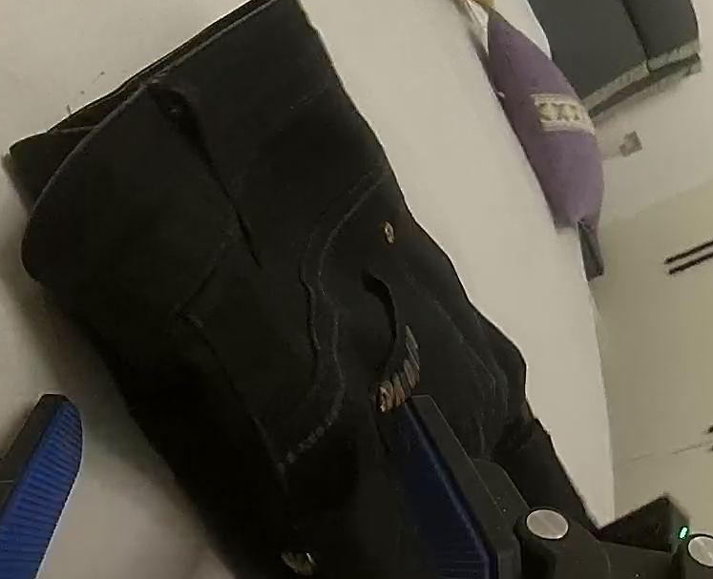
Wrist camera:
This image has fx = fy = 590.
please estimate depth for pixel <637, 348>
2.0 metres
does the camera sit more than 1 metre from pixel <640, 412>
yes
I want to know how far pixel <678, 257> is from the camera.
2.1 metres
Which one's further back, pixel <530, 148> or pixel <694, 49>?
pixel <694, 49>
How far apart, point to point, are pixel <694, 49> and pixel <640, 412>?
1.3 metres
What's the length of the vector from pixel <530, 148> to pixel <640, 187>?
1.6 metres
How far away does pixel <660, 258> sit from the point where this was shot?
2.2 metres
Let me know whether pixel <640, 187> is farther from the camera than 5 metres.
no
